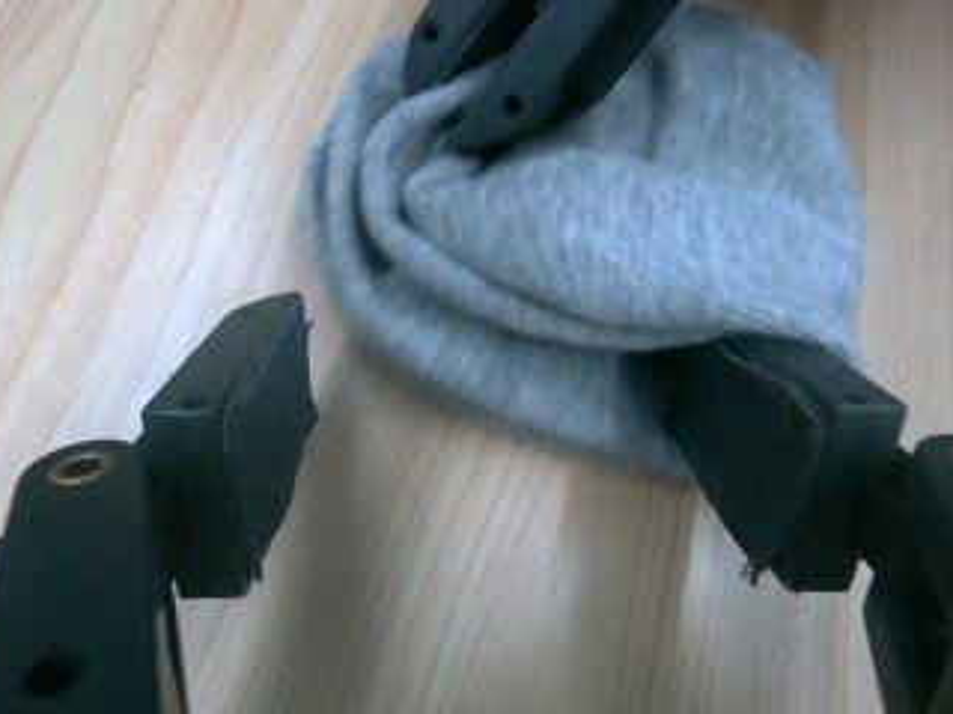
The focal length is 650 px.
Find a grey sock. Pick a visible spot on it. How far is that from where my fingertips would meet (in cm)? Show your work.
Where the fingertips would meet: at (507, 368), depth ≈ 11.2 cm
Grey sock: at (653, 230), depth ≈ 7.7 cm
Ahead = object depth - fingertip depth = 7.7 - 11.2 = -3.5 cm
Right of the fingertips ≈ 1.4 cm
Down from the fingertips ≈ -1.7 cm
Distance = sqrt(ahead^2 + right^2 + down^2) = sqrt((-3.5)^2 + 1.4^2 + (-1.7)^2) = 4.1 cm
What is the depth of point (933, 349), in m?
0.119
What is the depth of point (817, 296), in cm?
7.9
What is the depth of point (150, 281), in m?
0.116
